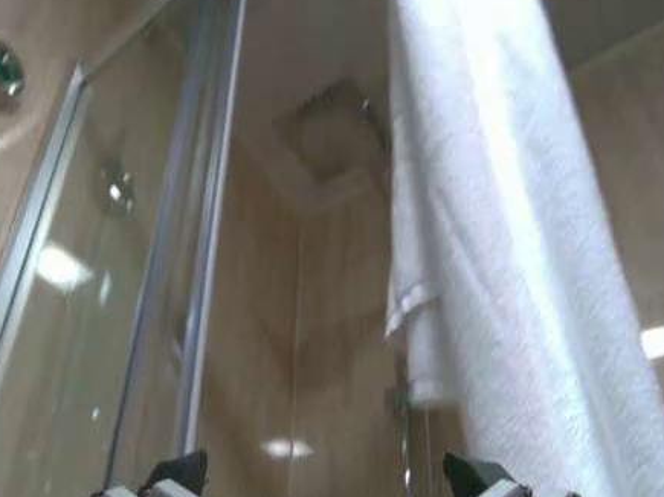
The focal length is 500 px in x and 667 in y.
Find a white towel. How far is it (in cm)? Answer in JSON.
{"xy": [512, 308], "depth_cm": 38.9}
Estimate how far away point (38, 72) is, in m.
0.964
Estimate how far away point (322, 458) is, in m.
1.325
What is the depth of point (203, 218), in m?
0.599
